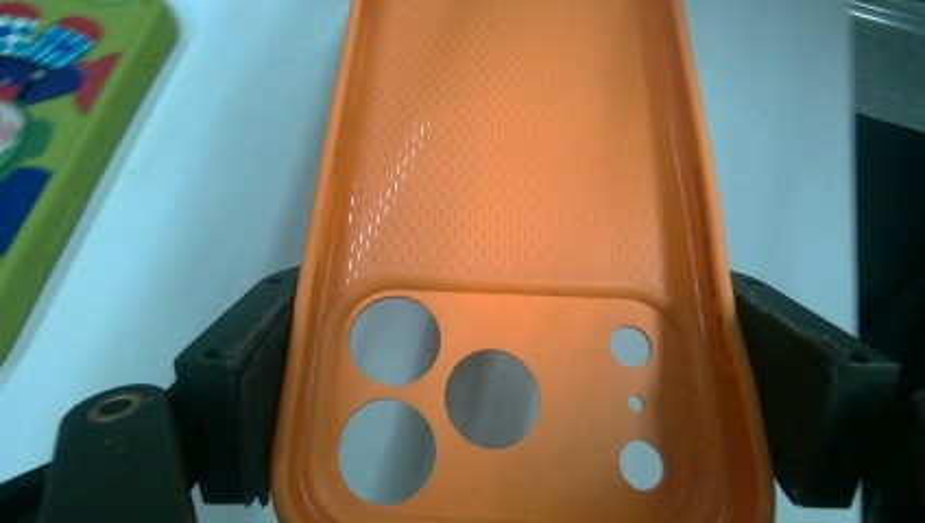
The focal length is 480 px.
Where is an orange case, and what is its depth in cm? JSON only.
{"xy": [518, 203], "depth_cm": 8.7}
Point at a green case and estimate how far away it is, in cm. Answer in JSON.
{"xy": [86, 49], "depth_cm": 16.5}
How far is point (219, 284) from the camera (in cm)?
15.3
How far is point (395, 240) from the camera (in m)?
0.085
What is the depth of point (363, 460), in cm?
14.0
